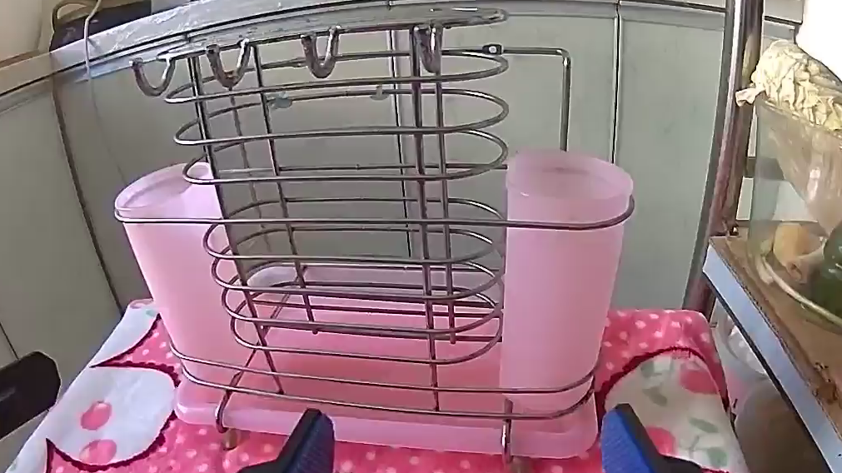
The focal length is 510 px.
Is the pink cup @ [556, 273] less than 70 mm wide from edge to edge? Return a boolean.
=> true
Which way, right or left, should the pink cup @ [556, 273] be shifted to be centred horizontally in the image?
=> left
